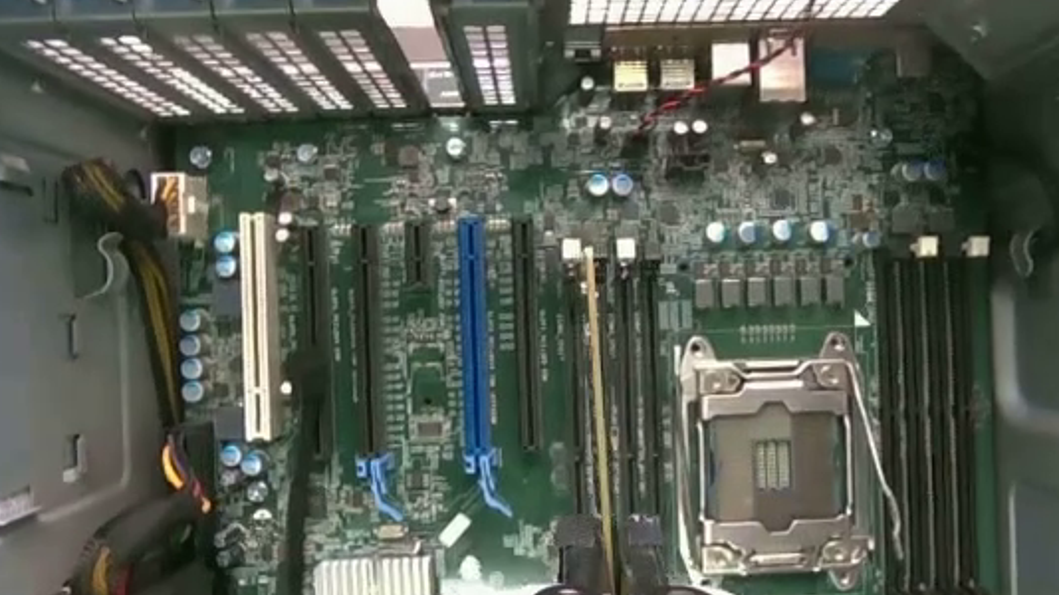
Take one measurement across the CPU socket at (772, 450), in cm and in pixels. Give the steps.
Physical span ~ 8.4 cm
Endpoints: (770, 359), (776, 571)
Apparent span = sqrt((776 - 770)**2 + (571 - 359)**2) = 212 px
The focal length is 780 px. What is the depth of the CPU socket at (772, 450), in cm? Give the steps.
Depth = focal length * physical span / apparent span = 780 * 8.4 / 212 = 30.9 cm
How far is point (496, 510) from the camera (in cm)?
30.8
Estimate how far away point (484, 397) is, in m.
0.303
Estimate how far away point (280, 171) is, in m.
0.306
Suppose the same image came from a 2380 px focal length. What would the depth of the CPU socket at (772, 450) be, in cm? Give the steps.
Depth = focal length * physical span / apparent span = 2380 * 8.4 / 212 = 94.3 cm
